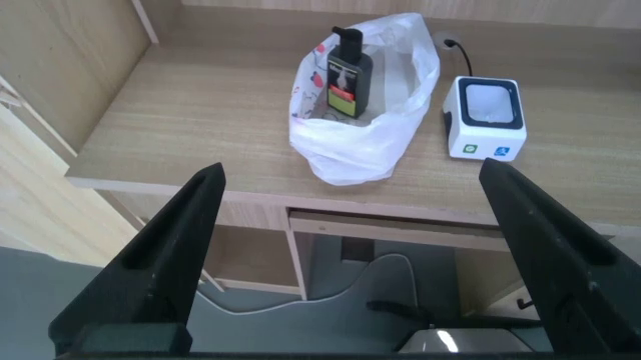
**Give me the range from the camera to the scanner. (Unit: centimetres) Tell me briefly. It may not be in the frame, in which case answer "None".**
The camera is separated from the scanner by 46.0 cm.

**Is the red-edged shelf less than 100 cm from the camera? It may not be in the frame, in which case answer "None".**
None

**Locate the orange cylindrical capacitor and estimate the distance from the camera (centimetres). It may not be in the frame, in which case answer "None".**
None

